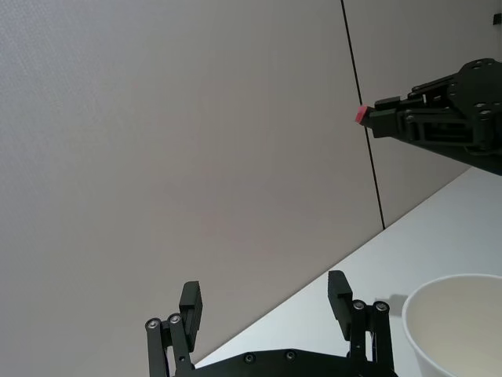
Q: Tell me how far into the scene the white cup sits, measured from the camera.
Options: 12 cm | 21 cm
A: 21 cm
